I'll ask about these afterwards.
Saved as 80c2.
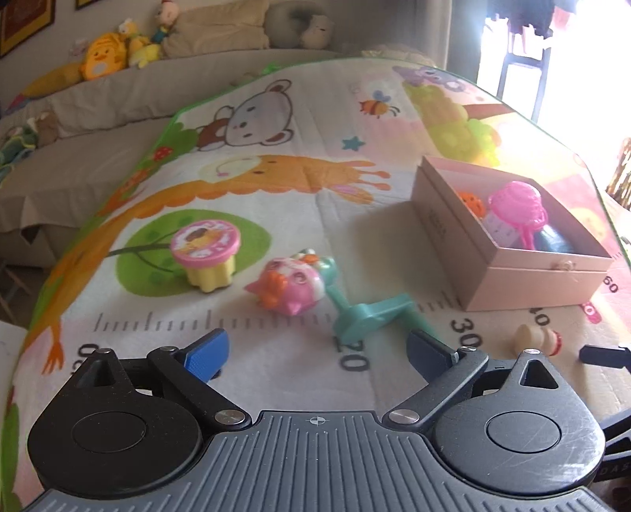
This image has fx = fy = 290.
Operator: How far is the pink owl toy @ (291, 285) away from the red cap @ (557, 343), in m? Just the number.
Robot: 0.223
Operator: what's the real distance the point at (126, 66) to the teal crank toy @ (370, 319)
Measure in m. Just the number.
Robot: 1.579
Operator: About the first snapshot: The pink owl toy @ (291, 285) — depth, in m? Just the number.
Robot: 0.194
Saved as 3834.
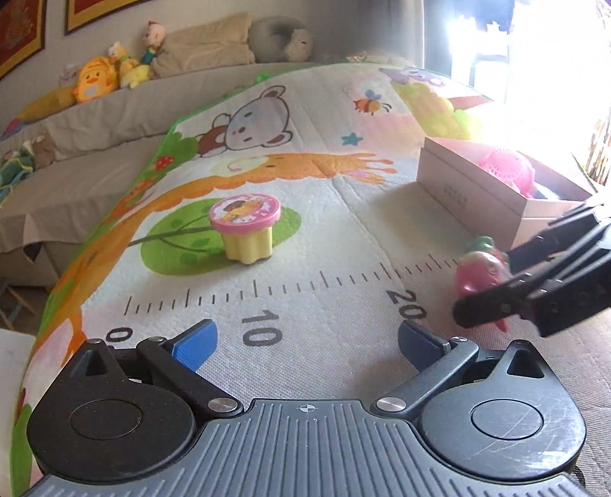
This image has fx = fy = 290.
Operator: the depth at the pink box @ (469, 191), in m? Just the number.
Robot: 0.253
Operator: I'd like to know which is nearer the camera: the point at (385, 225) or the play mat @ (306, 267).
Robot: play mat @ (306, 267)
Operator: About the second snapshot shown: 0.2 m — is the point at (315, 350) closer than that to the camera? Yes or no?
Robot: yes
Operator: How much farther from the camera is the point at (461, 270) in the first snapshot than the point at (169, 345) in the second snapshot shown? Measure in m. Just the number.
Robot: 0.144
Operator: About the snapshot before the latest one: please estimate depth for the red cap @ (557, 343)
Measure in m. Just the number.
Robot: 0.176
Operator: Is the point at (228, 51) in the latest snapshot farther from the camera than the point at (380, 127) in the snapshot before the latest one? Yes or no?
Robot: yes
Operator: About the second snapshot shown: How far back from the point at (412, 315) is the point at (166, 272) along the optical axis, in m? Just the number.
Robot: 0.036
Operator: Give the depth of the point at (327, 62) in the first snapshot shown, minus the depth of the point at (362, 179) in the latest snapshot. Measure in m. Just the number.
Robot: 0.251
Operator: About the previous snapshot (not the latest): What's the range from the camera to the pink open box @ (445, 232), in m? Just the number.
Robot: 0.272
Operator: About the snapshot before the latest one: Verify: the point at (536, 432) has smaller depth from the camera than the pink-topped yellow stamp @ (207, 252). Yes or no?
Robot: yes
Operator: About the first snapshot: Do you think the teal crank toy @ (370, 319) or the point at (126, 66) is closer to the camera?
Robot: teal crank toy @ (370, 319)
